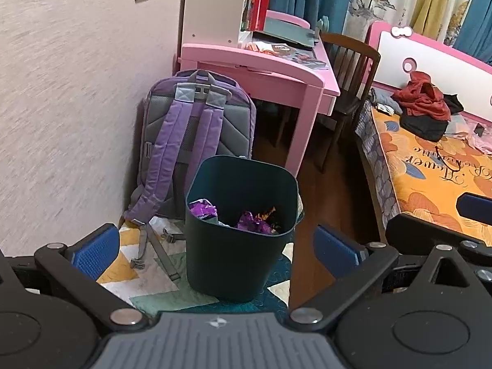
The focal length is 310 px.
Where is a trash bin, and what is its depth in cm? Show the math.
Pixel: (230, 263)
Opposite edges: (185, 217), (290, 241)
Span in the image = sqrt((290 - 185)^2 + (241 - 217)^2) = 108 px
Actual span ≈ 20.5 cm
Distance = focal length * actual span / span in the image = 310 * 20.5 / 108 = 58.8 cm
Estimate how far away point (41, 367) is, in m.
0.040
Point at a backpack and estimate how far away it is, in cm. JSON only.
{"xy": [200, 115], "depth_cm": 78.8}
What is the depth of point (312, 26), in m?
1.864
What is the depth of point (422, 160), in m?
1.305
